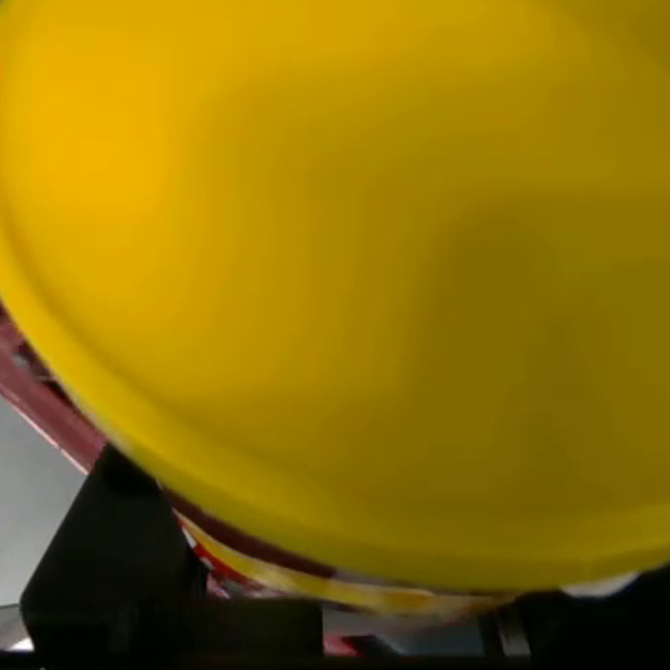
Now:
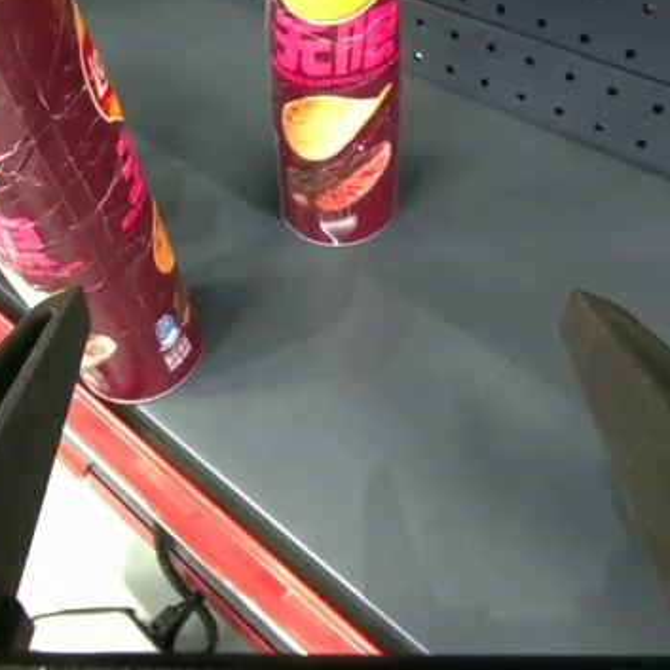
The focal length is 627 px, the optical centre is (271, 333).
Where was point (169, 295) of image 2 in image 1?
hidden
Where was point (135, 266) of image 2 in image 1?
moved
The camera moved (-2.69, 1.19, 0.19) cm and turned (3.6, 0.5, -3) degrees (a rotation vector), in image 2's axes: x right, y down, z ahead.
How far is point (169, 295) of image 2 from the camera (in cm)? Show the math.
Same point in image 1: hidden, so can't triangulate
Depth by eye ~ 25.2 cm
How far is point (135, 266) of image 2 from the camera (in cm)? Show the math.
Same point in image 1: it moved, so can't triangulate
Depth by eye ~ 22.0 cm
